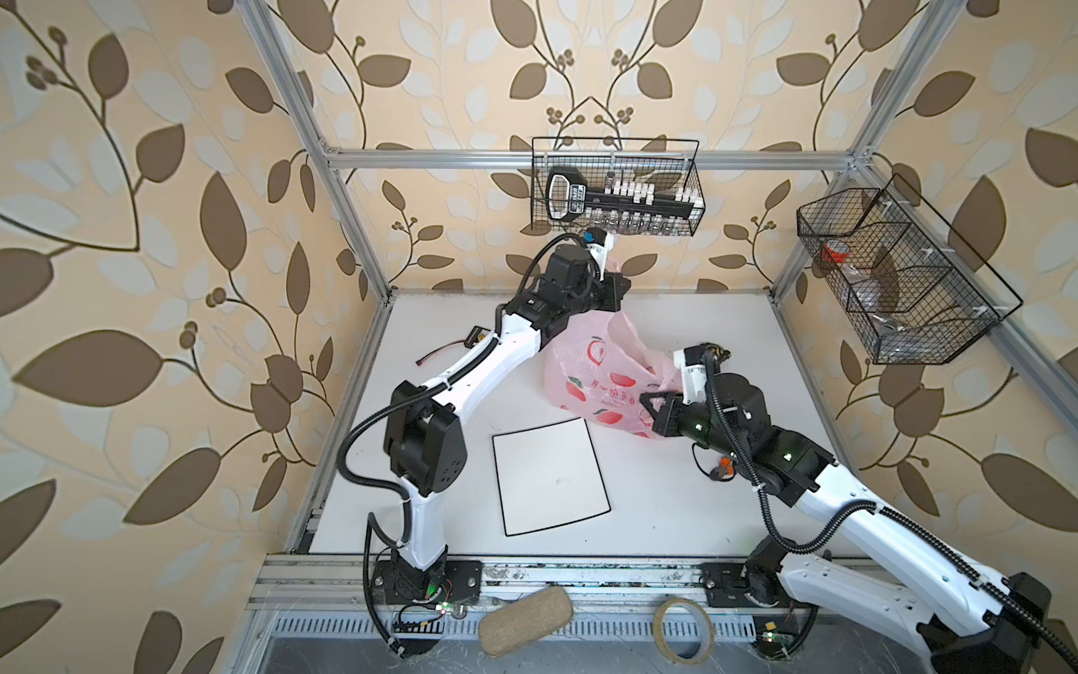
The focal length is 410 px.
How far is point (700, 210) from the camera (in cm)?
84.9
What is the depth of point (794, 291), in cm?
120.1
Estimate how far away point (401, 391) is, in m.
0.507
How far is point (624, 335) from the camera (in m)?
0.853
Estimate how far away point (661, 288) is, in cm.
126.1
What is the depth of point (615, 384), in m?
0.865
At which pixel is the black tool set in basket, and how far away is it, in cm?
(615, 206), 86.7 cm
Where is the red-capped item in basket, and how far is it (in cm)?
(836, 254), 90.4 cm
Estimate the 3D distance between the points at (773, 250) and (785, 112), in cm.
37.9
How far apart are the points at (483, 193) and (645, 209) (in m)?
0.409
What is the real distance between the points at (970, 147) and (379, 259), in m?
1.301
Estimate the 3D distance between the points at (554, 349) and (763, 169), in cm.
65.5
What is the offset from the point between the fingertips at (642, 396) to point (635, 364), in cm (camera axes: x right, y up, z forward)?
-0.2, 5.3, 5.4
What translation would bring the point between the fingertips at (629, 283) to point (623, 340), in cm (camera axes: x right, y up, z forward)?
-0.5, -11.1, 4.2
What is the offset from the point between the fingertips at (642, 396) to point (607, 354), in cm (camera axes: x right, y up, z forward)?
-4.8, 7.0, 11.4
